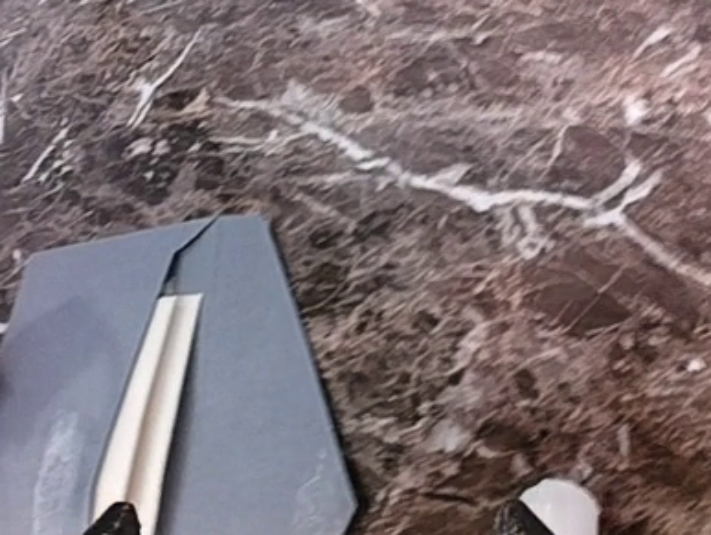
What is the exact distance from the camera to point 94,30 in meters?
0.37

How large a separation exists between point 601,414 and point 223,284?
14.1cm

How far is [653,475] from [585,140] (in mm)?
120

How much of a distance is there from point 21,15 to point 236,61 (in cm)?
26.3

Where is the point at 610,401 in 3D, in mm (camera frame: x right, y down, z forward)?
(75, 40, 173)

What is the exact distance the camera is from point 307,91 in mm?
273

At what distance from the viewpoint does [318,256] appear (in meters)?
0.23

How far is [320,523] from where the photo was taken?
173 millimetres

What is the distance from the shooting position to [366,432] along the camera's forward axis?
0.19 m

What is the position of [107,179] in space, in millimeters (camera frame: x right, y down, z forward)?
(-120, -42, 286)

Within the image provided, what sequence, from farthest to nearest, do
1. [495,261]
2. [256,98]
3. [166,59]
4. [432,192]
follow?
[166,59]
[256,98]
[432,192]
[495,261]

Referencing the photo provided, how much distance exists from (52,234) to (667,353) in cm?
26.6

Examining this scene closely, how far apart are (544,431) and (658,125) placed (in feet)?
0.39

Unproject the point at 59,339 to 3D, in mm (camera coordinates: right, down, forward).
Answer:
(-124, 32, 245)

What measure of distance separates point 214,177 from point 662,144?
0.596 feet

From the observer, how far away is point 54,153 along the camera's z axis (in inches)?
12.34

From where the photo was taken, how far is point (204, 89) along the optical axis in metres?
0.30

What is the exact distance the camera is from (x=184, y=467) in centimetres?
20.1

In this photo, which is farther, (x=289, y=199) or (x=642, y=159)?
(x=289, y=199)

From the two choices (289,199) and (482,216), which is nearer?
(482,216)

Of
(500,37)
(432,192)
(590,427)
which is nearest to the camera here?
(590,427)

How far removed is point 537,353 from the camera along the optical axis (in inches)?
7.34
